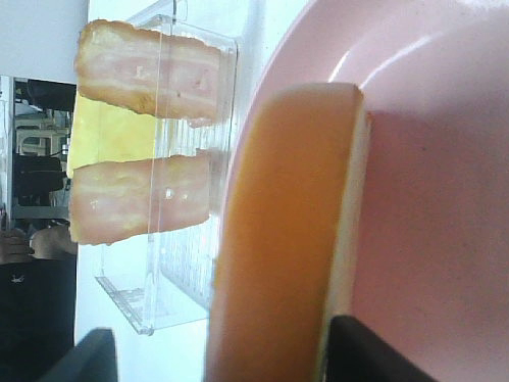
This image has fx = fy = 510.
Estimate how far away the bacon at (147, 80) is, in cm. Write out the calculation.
True size: about 4.4 cm
Endpoints: (140, 112), (158, 31)
Size in the image = sqrt((158 - 140)^2 + (112 - 31)^2) = 83 px
Depth = focal length * true size / size in the image = 510 * 4.4 / 83 = 27.0 cm
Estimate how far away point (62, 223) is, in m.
2.465
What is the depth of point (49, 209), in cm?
241.9
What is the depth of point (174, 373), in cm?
39.2
